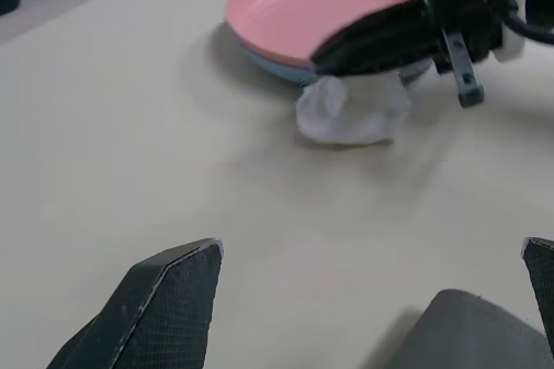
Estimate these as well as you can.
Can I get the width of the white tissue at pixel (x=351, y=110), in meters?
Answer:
0.043 meters
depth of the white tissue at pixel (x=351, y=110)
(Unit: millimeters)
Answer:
282 millimeters
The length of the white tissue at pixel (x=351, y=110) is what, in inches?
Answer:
3.0 inches
